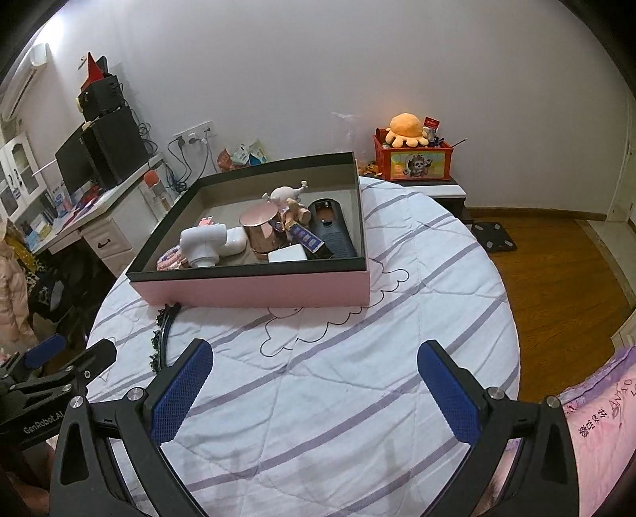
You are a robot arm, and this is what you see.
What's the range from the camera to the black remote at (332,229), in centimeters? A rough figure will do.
about 28 centimeters

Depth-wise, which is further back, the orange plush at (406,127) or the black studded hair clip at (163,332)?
the orange plush

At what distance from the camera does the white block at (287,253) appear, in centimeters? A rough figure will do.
about 25 centimeters

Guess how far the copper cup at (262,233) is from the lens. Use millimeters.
about 258 millimeters

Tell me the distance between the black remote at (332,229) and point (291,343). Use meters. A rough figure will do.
about 0.14 meters

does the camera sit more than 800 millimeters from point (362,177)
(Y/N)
N

